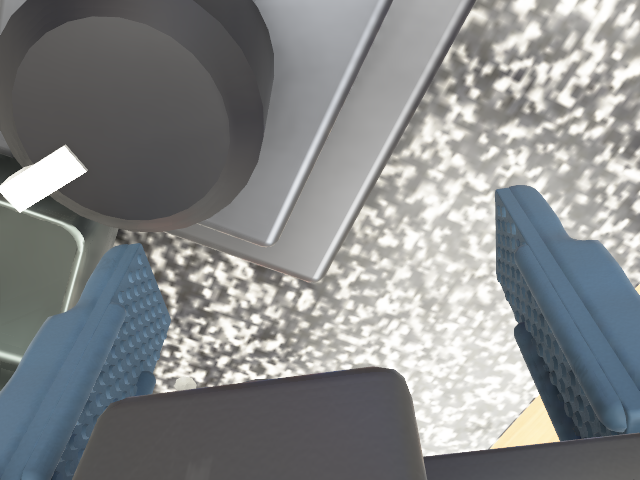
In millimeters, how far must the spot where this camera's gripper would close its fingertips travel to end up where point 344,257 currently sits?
174

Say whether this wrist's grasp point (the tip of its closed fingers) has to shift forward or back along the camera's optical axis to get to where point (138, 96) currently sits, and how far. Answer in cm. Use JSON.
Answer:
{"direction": "back", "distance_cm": 2.3}

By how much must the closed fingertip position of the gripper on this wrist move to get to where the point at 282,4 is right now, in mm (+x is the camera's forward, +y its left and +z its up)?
(25, 13, 81)

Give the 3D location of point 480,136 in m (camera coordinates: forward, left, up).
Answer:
(0.293, -0.083, 0.053)

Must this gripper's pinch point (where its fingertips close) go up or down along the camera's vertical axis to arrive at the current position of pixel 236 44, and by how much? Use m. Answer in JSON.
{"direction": "up", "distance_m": 0.052}

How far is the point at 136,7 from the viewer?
127 mm

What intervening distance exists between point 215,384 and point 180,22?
296 millimetres

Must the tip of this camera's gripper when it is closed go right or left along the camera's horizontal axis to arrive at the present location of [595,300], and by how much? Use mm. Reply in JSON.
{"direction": "right", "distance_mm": 50}

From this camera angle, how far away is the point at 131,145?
0.142 meters

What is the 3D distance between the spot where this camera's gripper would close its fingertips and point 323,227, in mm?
122

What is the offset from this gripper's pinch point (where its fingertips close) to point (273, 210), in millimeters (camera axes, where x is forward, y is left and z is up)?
(64, 19, 17)

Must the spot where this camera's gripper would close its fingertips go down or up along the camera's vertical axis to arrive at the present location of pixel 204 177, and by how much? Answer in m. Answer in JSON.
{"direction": "up", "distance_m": 0.021}

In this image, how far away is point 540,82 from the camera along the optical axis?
279 mm

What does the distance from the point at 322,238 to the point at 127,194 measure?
0.473 feet

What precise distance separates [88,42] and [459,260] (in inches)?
9.91

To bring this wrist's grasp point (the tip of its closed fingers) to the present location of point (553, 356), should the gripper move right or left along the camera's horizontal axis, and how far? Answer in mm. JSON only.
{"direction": "right", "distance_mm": 47}

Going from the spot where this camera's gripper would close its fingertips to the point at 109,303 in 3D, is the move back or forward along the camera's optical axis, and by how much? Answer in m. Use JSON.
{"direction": "back", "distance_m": 0.026}

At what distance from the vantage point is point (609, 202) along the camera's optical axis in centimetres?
31.5

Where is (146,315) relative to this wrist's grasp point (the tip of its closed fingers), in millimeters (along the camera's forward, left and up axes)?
(-8, 46, -15)

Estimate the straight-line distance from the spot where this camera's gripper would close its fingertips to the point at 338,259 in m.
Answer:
0.174
